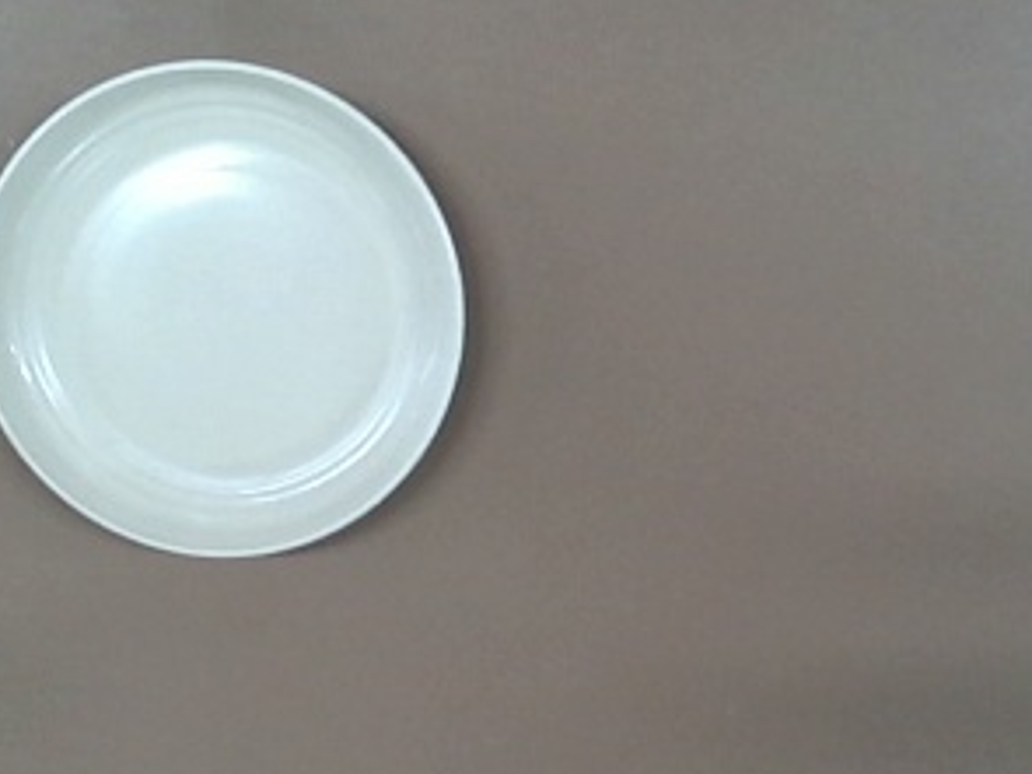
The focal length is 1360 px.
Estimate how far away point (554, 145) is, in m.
0.55
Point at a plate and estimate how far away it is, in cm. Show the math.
Position in the image: (211, 278)
Endpoints: (216, 61), (216, 555)
Apparent span = 555 − 61 = 494 px
Real span ≈ 19.9 cm
Depth = focal length × real span ÷ apparent span = 1360 × 19.9 ÷ 494 = 54.8 cm
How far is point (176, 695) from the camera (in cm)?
59.8
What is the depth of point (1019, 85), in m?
0.54
